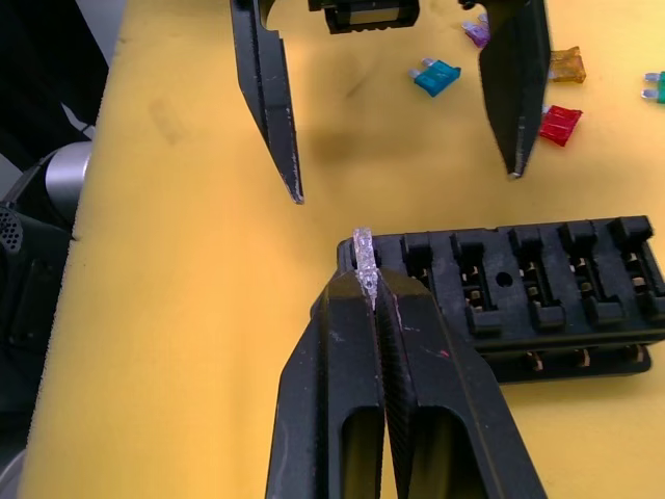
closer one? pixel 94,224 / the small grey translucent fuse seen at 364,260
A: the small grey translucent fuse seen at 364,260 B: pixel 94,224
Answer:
A: the small grey translucent fuse seen at 364,260
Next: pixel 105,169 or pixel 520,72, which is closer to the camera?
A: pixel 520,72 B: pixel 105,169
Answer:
A: pixel 520,72
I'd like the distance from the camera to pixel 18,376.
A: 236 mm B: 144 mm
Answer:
A: 236 mm
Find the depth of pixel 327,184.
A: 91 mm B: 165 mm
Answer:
B: 165 mm
